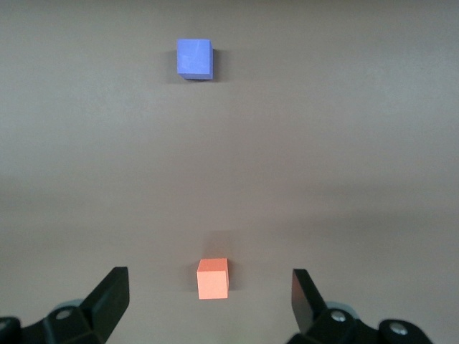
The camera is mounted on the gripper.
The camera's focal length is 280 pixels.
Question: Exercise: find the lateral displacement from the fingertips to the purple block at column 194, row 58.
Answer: left: 5.1 cm

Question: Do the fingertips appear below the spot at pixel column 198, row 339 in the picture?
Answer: no

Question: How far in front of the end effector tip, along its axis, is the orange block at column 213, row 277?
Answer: 39.4 cm

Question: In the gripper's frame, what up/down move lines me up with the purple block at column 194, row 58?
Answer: up: 22.5 cm

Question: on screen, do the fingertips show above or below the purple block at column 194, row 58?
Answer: below

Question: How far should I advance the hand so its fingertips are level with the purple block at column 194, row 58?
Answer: 36.0 cm

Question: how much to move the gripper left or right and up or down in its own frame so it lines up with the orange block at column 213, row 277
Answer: left: 2.3 cm, down: 20.6 cm

